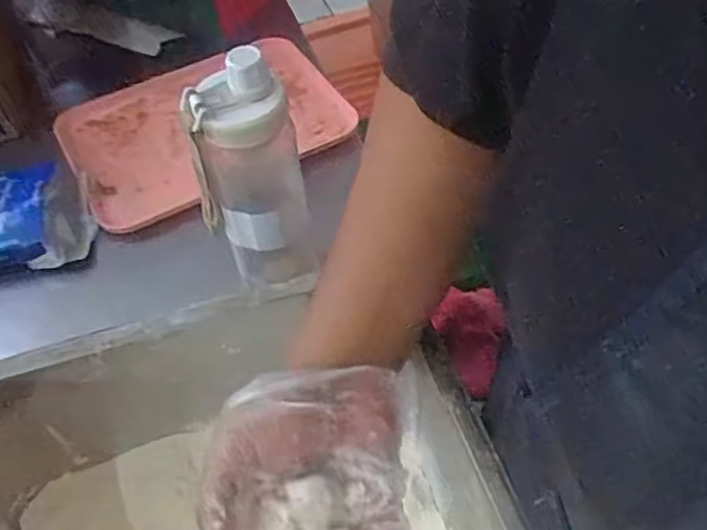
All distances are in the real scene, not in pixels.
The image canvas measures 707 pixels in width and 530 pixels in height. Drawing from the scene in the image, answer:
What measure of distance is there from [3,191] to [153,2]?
317mm

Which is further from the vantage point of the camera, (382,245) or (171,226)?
(171,226)

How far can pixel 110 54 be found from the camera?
35.15 inches

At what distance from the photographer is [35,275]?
64.9 centimetres

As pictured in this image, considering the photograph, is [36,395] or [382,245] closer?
[382,245]

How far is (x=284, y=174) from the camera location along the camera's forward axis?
1.687 ft

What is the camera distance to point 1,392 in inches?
16.52

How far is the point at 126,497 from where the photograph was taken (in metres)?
0.501

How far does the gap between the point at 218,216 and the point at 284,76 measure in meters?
0.323

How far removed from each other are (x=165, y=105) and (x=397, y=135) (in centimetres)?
50.0

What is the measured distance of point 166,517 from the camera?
1.614 feet

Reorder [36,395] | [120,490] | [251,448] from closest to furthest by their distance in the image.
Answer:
[251,448], [36,395], [120,490]

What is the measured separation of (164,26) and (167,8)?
0.039m

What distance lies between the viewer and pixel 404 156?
37.8 centimetres

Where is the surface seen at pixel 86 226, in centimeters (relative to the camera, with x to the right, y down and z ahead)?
(-26.5, -3.9, 67.3)

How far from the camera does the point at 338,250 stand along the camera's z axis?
0.391m

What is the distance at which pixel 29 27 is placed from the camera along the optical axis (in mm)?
875

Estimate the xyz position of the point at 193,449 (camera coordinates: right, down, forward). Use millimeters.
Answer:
(-121, 140, 509)

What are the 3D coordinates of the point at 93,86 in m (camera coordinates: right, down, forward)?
(-0.349, -0.240, 0.909)

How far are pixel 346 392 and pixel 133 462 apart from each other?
240 millimetres

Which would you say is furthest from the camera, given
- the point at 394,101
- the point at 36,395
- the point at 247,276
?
the point at 247,276

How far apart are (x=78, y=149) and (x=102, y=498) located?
401 mm
